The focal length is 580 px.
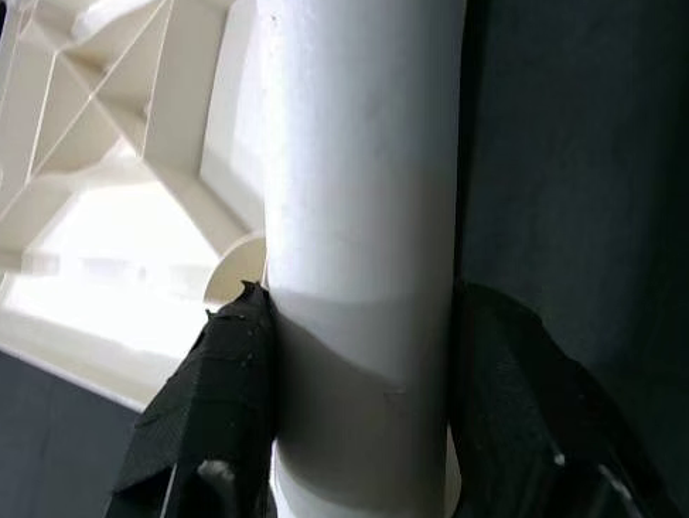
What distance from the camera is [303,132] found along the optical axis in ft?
0.26

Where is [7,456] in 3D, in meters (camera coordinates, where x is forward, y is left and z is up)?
(0.407, 0.243, -0.143)

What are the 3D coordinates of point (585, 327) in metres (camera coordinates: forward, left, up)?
(0.158, -0.064, -0.018)

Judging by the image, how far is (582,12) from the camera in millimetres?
174

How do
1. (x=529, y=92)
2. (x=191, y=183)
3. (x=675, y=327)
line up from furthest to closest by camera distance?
1. (x=191, y=183)
2. (x=529, y=92)
3. (x=675, y=327)

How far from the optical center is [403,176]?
0.08 metres

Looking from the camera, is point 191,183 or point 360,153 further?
point 191,183

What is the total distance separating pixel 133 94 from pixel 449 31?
277mm

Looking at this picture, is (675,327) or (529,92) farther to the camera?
(529,92)

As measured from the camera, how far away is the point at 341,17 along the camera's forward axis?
75 millimetres

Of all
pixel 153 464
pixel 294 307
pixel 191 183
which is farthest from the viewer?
pixel 191 183

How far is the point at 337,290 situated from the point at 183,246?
8.84 inches

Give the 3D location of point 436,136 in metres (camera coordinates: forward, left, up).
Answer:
(0.081, -0.013, 0.017)

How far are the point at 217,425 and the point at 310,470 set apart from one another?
0.092 feet

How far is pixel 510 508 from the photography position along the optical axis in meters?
0.07

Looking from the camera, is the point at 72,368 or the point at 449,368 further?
the point at 72,368

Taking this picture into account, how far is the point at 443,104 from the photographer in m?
0.08

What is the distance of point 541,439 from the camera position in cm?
6.3

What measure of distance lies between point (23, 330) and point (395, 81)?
40.9cm

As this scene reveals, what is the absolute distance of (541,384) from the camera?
6.8 centimetres

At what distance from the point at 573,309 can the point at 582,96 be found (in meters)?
0.06

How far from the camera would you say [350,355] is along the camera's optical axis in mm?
82

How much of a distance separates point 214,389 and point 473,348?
3.6 centimetres
